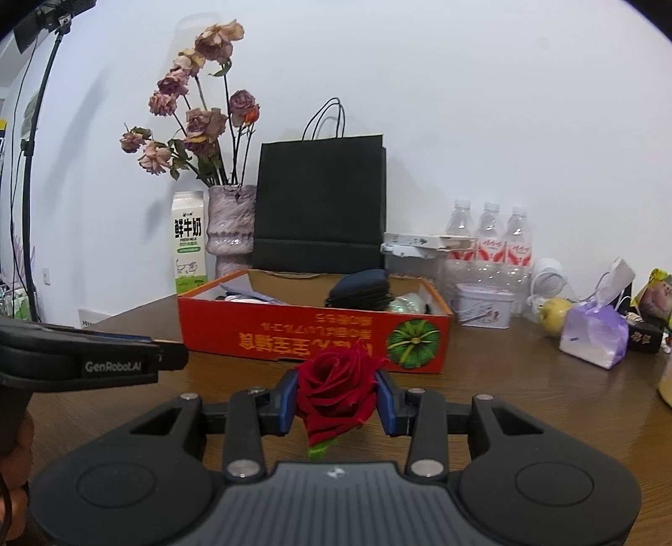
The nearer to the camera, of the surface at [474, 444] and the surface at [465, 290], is the surface at [474, 444].
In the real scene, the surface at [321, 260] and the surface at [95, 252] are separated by 932 millimeters, point to point.
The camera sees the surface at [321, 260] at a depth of 571 millimeters.
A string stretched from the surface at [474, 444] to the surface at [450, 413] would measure 15 millimeters.
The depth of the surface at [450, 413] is 89 millimeters.
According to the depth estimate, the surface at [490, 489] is 46 millimeters from the camera.
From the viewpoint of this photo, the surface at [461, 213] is 570 millimeters away.
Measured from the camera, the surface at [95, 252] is 894 millimeters away.
